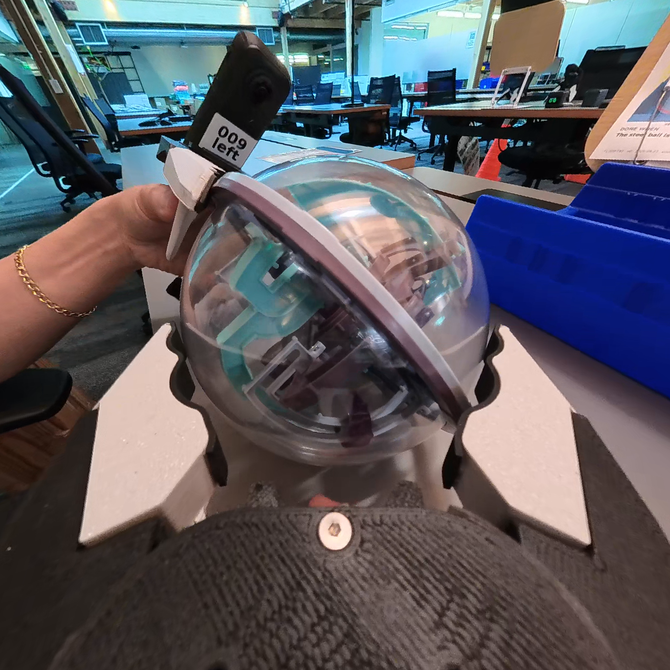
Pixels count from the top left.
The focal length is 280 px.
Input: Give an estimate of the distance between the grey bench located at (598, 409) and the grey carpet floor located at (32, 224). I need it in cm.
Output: 435.2 cm
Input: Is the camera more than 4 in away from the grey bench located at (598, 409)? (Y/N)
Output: Y
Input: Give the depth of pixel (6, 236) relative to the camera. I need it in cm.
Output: 263.1 cm
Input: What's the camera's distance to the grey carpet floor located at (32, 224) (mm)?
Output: 2850 mm
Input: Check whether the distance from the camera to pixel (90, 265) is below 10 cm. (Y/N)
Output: N
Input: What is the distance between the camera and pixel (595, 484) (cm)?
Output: 6.1 cm
